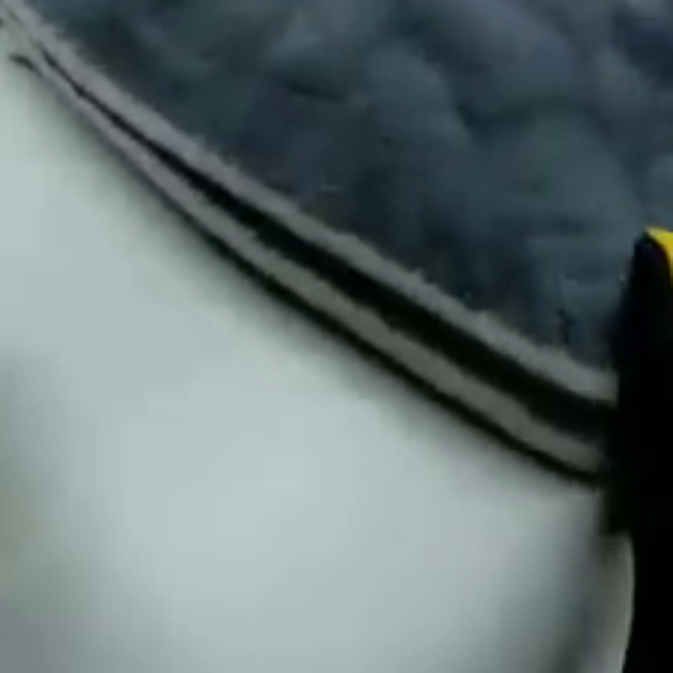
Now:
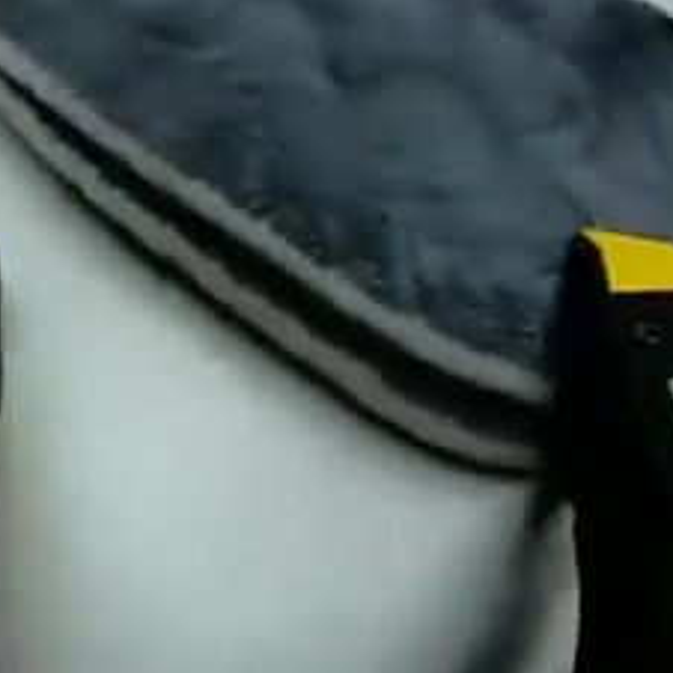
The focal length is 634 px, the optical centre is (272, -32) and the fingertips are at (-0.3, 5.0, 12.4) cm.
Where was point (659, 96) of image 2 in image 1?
out of view
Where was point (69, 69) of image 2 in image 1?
[214, 134]
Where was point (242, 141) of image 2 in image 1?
[386, 192]
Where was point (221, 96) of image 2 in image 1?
[362, 148]
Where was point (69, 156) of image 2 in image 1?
[222, 218]
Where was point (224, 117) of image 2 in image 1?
[368, 169]
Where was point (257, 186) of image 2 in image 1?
[407, 237]
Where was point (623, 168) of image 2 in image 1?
out of view
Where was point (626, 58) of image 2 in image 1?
out of view
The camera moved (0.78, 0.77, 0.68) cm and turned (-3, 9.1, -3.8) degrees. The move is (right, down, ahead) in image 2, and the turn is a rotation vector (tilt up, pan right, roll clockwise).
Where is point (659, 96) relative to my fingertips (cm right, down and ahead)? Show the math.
Same point in image 1: out of view, so can't triangulate
Estimated depth ≈ 17.4 cm
Right of the camera ≈ 12.5 cm
Down from the camera ≈ 4.1 cm
Offset = (right, down, depth) - fingertips = (12.5, 4.1, 17.4) - (-0.3, 5.0, 12.4) = (12.8, -0.9, 5.0) cm
Is that point where the fingertips would close? no
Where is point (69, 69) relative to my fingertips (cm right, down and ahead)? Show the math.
Same point in image 1: (214, 134)
Lens distortion: too large to triangulate
Estimated depth ≈ 15.8 cm
Right of the camera ≈ -5.3 cm
Down from the camera ≈ 2.6 cm
Offset = (right, down, depth) - fingertips = (-5.3, 2.6, 15.8) - (-0.3, 5.0, 12.4) = (-5.0, -2.4, 3.4) cm
Is that point where the fingertips would close? no
